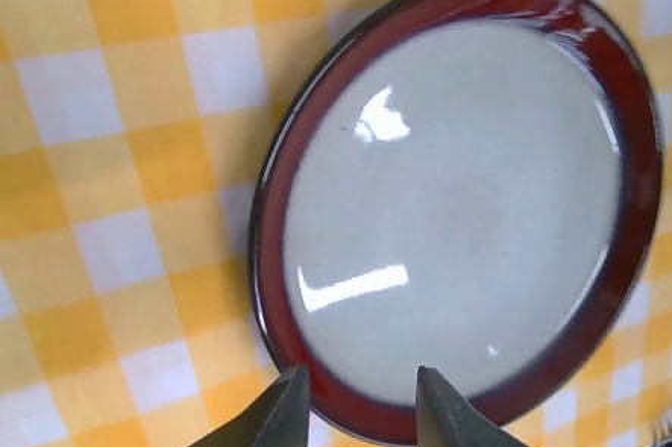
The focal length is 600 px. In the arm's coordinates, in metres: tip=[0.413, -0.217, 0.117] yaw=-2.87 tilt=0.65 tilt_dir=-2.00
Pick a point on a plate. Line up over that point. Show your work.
Plate: pixel (457, 202)
Where the gripper would land: (266, 280)
Offset right in the image ≈ 0.088 m
Offset up in the image ≈ 0.018 m
Image right, in the arm's axes = (cos(yaw), sin(yaw)) = (cos(-2.87), sin(-2.87)) = (-0.963, -0.268)
Image up, in the arm's axes = (-sin(yaw), cos(yaw)) = (0.268, -0.963)
Move = offset right × image right + offset up × image up = 0.088 × (-0.963, -0.268) + 0.018 × (0.268, -0.963) = (-0.080, -0.041) m
Goal = tip + move = (0.413, -0.217) + (-0.080, -0.041) = (0.333, -0.258) m
Length of the move = √((-0.080)² + (-0.041)²) = 0.090 m
Lined up already (within 0.02 m)? 0.090 ≥ 0.02, so no
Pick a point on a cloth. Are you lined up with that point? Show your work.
Cloth: pixel (85, 91)
Where the gripper would land: (266, 280)
Offset right in the image ≈ -0.048 m
Offset up in the image ≈ 0.065 m
Image right, in the arm's axes = (cos(yaw), sin(yaw)) = (cos(-2.87), sin(-2.87)) = (-0.963, -0.268)
Image up, in the arm's axes = (-sin(yaw), cos(yaw)) = (0.268, -0.963)
Move = offset right × image right + offset up × image up = -0.048 × (-0.963, -0.268) + 0.065 × (0.268, -0.963) = (0.064, -0.050) m
Goal = tip + move = (0.413, -0.217) + (0.064, -0.050) = (0.477, -0.267) m
Length of the move = √(0.064² + (-0.050)²) = 0.081 m
Lined up (within 0.02 m)? 0.081 ≥ 0.02, so no
